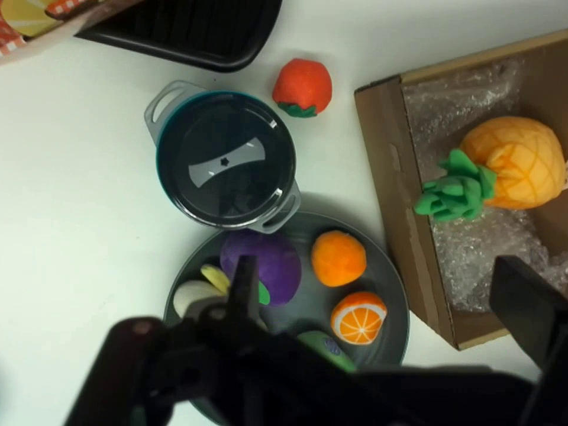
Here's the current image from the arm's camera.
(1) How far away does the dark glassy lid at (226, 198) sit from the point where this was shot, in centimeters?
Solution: Around 35.8 cm.
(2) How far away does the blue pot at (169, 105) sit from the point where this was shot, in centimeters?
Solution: Around 35.3 cm.
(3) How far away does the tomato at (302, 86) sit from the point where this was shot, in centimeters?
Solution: Around 39.2 cm.
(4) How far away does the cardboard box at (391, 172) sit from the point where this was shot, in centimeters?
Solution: Around 39.2 cm.
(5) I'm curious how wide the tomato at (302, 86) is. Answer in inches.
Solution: 2.1 in
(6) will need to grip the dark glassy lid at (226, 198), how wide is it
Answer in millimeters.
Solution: About 114 mm.
